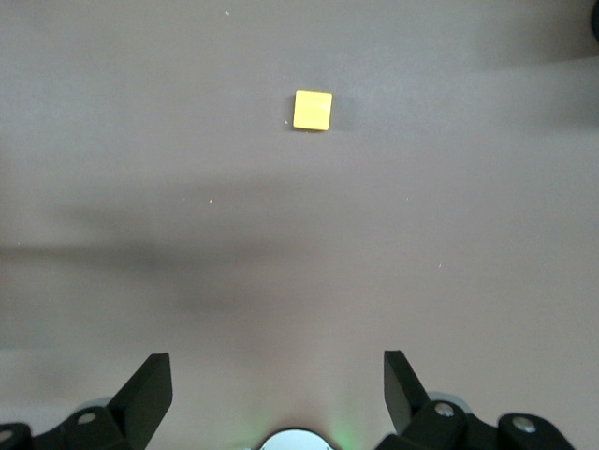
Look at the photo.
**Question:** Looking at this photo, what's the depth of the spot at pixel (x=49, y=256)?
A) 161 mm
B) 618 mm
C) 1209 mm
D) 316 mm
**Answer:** B

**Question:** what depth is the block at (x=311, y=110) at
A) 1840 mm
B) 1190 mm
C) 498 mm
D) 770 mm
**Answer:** C

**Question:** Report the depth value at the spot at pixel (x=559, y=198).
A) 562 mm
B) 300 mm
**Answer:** A

